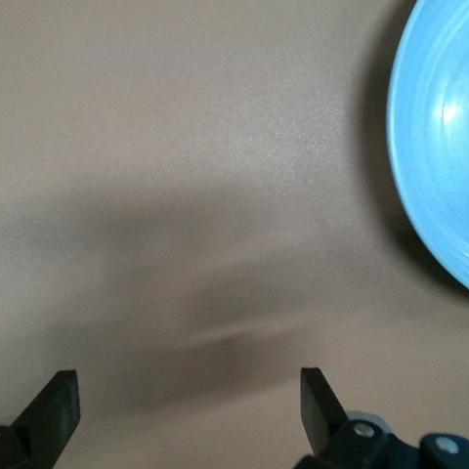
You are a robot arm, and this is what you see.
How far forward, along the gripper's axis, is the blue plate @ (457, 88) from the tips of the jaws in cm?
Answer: 3.1 cm.
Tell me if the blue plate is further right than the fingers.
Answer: Yes.
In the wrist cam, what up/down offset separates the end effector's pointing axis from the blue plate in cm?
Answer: 12.8 cm up.
